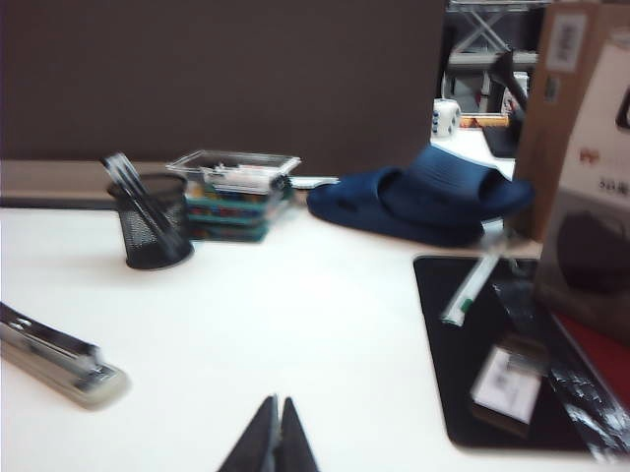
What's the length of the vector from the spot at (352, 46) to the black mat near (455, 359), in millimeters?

524 mm

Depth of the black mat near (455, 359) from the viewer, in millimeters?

392 mm

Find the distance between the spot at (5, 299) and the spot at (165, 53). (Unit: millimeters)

446 mm

